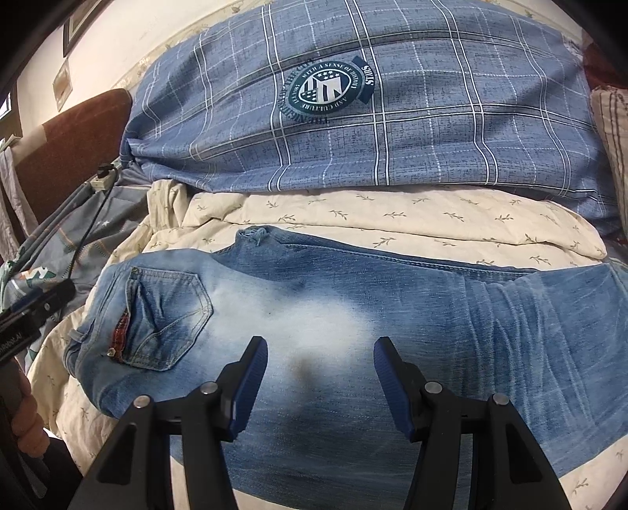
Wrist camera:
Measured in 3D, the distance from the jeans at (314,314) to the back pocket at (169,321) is 0.137 m.
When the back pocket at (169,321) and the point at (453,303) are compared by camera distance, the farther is the back pocket at (169,321).
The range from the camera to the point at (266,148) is 0.347 m.
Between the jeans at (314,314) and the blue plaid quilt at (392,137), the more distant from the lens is the blue plaid quilt.
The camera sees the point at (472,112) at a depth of 0.242 m.
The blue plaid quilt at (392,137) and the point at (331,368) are 0.325 m apart.
